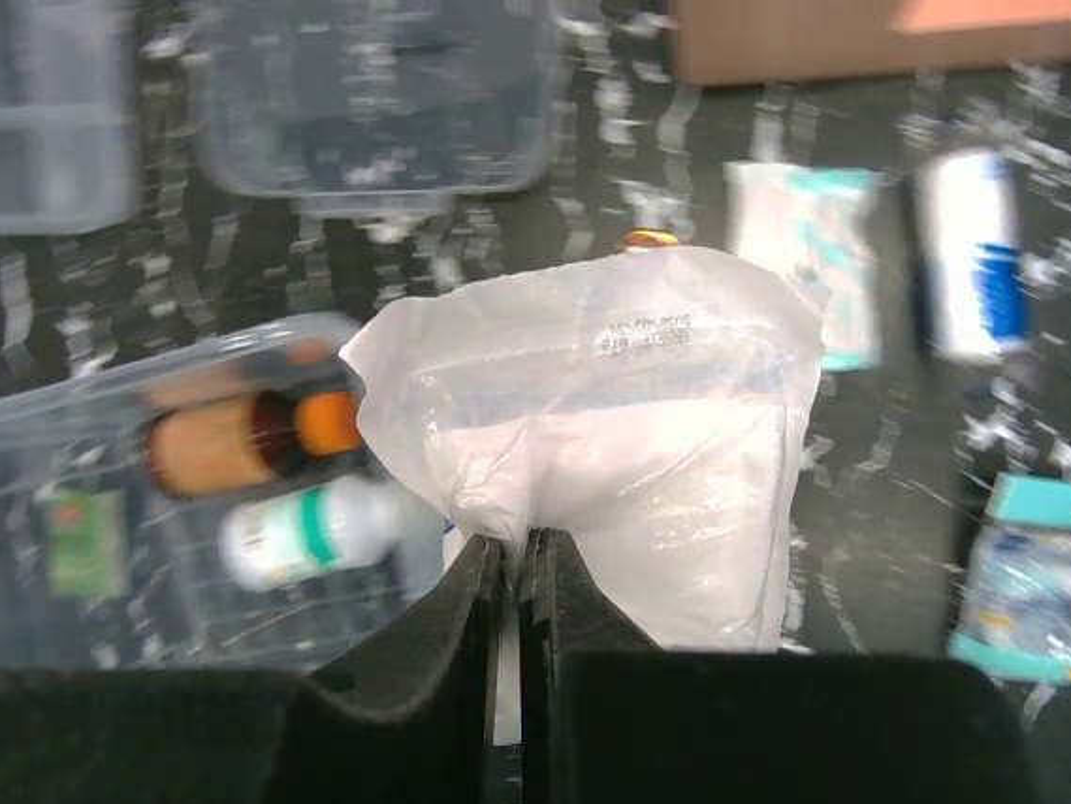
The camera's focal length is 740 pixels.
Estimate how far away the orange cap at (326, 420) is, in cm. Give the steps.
Physical size ≈ 2.9 cm
Opposite edges: (322, 393), (331, 454)
Apparent size = √((331 - 322)² + (454 - 393)²) = 62 px
Depth = focal length × physical size / apparent size = 740 × 2.9 / 62 = 34.6 cm
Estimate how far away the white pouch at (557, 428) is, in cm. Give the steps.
Physical size ≈ 9.2 cm
Opposite edges: (364, 400), (798, 464)
Apparent size = √((798 - 364)² + (464 - 400)²) = 439 px
Depth = focal length × physical size / apparent size = 740 × 9.2 / 439 = 15.5 cm
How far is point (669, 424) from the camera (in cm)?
14.8
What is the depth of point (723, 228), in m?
0.336
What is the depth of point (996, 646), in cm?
32.3
